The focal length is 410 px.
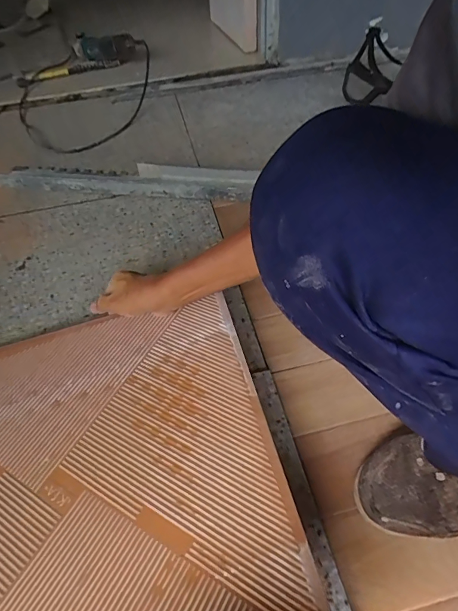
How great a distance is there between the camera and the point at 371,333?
0.779 feet

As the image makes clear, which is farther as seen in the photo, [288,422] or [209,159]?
[209,159]

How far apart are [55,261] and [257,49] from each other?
3.473ft

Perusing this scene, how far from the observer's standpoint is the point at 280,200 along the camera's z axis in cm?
23.4

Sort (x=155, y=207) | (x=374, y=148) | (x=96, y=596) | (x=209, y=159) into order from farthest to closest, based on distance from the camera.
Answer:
(x=209, y=159), (x=155, y=207), (x=96, y=596), (x=374, y=148)

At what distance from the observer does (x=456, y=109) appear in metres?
0.27

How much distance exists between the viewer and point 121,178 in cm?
88.4

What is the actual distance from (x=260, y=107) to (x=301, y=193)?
40.10 inches

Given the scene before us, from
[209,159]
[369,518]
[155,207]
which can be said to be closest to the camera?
[369,518]

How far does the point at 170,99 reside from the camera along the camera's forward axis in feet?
3.75

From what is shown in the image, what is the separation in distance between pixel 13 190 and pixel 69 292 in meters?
0.32

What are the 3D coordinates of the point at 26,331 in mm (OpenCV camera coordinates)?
(-326, 42, 657)

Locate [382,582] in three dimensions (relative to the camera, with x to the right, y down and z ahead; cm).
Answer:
(16.2, 29.2, 43.0)

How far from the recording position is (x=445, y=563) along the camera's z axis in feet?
1.44

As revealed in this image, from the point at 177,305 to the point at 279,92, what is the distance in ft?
2.90

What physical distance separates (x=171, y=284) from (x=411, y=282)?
1.225 feet

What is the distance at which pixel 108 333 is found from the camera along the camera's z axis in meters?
0.60

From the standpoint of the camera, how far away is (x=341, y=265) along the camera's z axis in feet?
0.74

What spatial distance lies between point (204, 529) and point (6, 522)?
222 mm

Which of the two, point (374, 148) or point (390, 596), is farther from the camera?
point (390, 596)

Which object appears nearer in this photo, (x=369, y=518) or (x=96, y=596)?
(x=96, y=596)

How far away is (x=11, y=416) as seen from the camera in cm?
52.3

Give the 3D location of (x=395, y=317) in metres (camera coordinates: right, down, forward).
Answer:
(0.093, 0.007, 0.228)
